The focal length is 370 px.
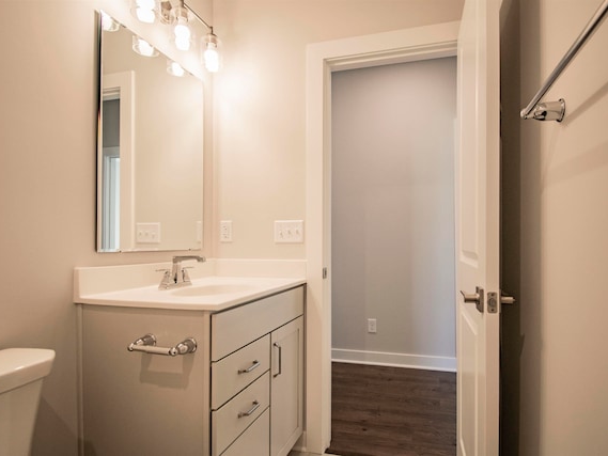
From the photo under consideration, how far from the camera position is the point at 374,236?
324 cm

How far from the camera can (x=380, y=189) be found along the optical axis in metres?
3.23

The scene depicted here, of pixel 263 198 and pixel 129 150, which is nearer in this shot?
pixel 129 150

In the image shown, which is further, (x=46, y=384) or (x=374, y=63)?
(x=374, y=63)

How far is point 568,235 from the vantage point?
83cm

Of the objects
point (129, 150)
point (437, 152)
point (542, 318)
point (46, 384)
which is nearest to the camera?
point (542, 318)

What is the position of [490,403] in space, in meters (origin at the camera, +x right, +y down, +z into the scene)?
(0.51, 0.48, 1.02)

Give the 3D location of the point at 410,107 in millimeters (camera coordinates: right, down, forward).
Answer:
(912, -1033, 3163)

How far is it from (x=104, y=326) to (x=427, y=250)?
255 centimetres

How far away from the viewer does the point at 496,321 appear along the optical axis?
1.02 meters

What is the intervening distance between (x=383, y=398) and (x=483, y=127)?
2.07m

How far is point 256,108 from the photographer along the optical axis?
79.8 inches

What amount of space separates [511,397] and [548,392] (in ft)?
1.16

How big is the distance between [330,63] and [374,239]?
1.69m

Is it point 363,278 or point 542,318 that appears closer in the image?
point 542,318

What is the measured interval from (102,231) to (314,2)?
1.57 m

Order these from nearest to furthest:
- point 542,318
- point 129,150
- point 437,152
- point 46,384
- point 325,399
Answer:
point 542,318, point 46,384, point 129,150, point 325,399, point 437,152

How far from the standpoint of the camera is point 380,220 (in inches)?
127

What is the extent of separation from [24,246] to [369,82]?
115 inches

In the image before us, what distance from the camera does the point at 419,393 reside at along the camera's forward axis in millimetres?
2613

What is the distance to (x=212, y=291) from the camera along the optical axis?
173cm

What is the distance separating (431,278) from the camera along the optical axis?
3096 mm

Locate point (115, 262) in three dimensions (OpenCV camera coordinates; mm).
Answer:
(-741, 135, 1427)
